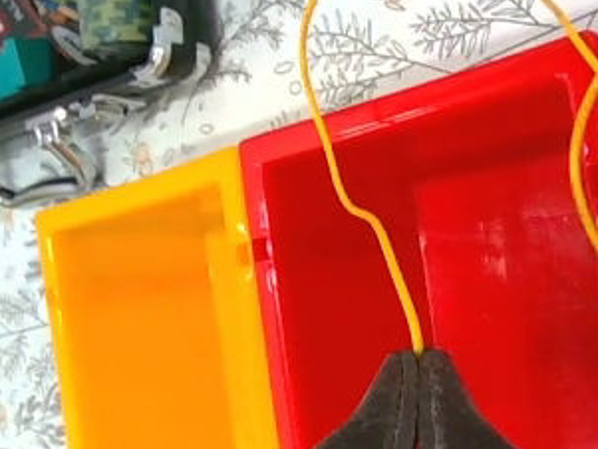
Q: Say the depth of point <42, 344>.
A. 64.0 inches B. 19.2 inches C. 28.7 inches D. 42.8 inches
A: B.
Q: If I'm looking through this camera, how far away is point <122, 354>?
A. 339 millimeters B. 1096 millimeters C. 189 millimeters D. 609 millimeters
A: A.
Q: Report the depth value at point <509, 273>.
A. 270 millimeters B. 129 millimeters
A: A.
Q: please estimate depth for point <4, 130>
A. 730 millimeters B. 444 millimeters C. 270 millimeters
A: B.
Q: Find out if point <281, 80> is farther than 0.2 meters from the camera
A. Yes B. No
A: A.
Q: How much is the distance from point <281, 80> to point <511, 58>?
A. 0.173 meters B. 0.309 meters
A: A.
